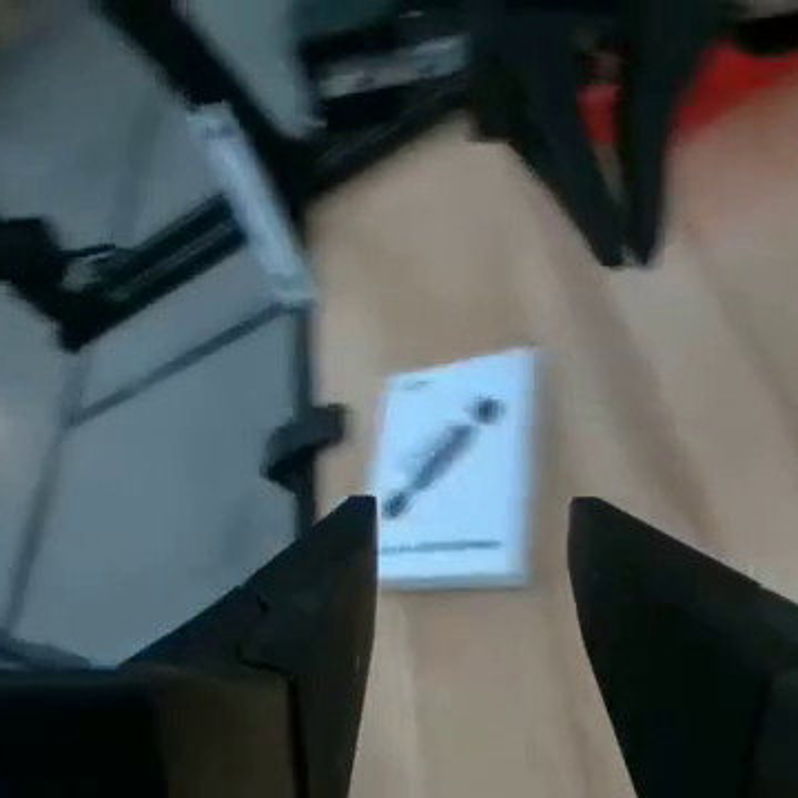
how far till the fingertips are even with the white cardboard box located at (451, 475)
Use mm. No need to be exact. 203 mm
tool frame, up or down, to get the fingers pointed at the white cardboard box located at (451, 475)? down
